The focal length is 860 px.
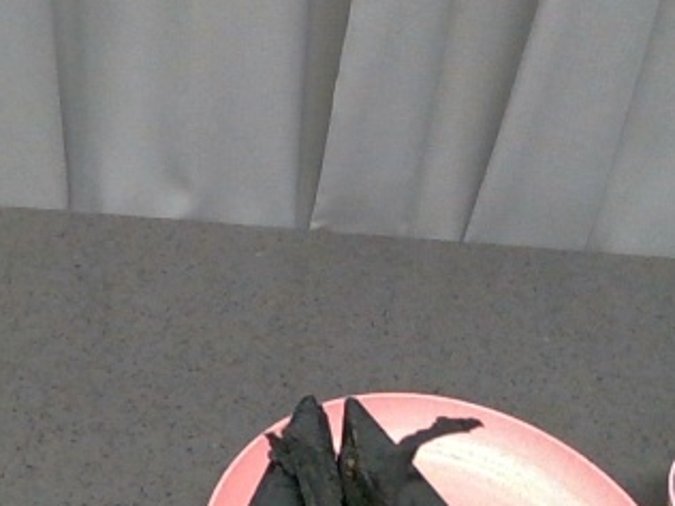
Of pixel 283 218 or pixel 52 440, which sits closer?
pixel 52 440

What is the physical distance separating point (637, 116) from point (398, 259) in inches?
8.22

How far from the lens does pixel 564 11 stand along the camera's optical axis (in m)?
0.608

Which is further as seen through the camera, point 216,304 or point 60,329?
point 216,304

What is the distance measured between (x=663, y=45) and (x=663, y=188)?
0.117 metres

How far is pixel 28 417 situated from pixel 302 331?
191 mm

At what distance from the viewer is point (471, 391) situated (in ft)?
1.816

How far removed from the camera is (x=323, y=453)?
87 mm

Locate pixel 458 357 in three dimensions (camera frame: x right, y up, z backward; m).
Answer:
(0.079, -0.070, -0.580)

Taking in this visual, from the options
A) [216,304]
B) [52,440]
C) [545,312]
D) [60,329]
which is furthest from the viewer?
[545,312]

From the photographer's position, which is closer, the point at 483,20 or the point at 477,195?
the point at 483,20

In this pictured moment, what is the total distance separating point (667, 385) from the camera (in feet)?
1.931

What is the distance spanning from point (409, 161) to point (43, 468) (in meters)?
0.367

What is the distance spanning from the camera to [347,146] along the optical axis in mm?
660

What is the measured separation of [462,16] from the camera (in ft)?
2.038

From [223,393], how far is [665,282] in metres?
0.380

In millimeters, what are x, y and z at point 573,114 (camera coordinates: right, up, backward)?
(173, 103, -658)

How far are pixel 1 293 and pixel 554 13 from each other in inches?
16.89

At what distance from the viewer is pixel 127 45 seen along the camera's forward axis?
0.621 meters

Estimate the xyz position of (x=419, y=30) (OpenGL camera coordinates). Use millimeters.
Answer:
(57, 157, -618)

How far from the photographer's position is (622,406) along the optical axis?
562 mm

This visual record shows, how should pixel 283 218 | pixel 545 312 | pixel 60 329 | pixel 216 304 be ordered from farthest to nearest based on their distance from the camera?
pixel 283 218 → pixel 545 312 → pixel 216 304 → pixel 60 329

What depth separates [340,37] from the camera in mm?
635
